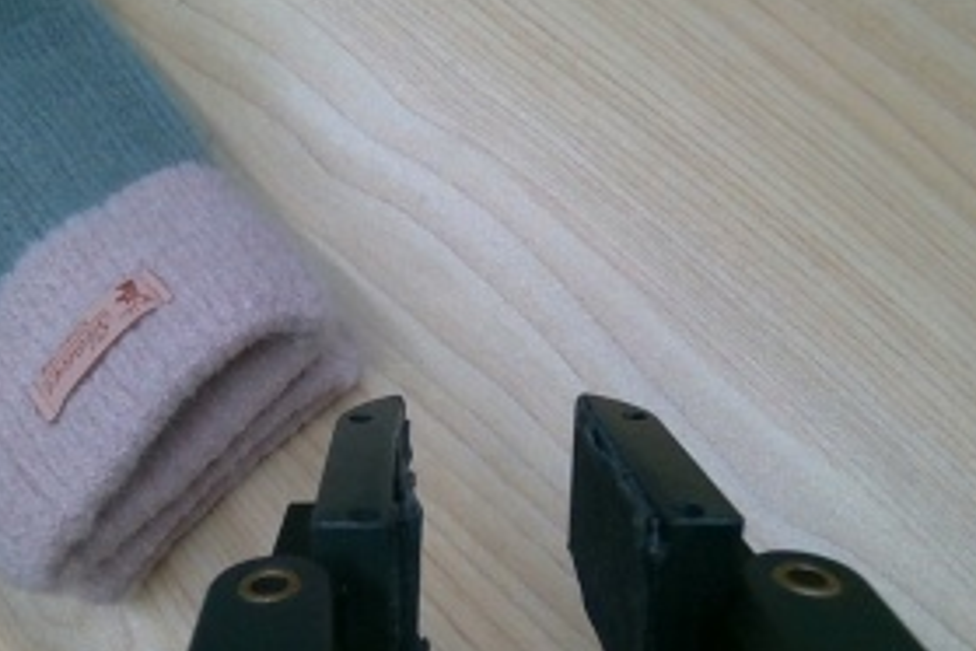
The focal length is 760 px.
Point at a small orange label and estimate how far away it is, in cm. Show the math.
Location: (141, 292)
Edges: (35, 402), (155, 279)
Apparent size = √((155 - 35)² + (402 - 279)²) = 172 px
Physical size ≈ 3.1 cm
Distance from the camera = focal length × physical size / apparent size = 760 × 3.1 / 172 = 13.7 cm
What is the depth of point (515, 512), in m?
0.17
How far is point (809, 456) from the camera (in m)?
0.17
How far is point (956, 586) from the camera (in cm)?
16.2
